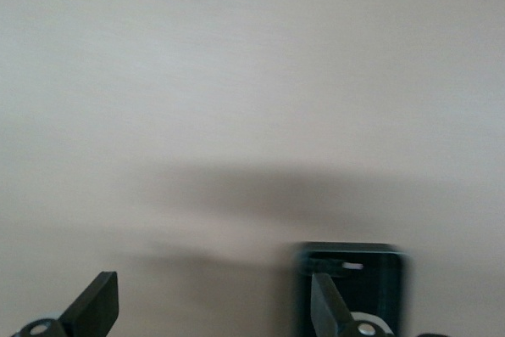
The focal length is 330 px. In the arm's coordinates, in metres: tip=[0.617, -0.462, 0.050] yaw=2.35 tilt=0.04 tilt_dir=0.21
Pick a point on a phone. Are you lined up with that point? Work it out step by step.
Phone: pixel (361, 274)
Spot straight below the gripper: (223, 239)
Error right in the picture ≈ 0.086 m
Error up in the picture ≈ -0.018 m
Picture right, in the arm's axes = (cos(yaw), sin(yaw)) = (cos(2.35), sin(2.35)) = (-0.703, 0.711)
Picture up, in the arm's axes = (-sin(yaw), cos(yaw)) = (-0.711, -0.703)
Move = error right × picture right + error up × picture up = 0.086 × (-0.703, 0.711) + (-0.018) × (-0.711, -0.703) = (-0.048, 0.074) m
Goal = tip + move = (0.617, -0.462) + (-0.048, 0.074) = (0.569, -0.388) m
Distance to move = √((-0.048)² + 0.074²) = 0.088 m
Lined up (within 0.02 m)? 0.088 ≥ 0.02, so no
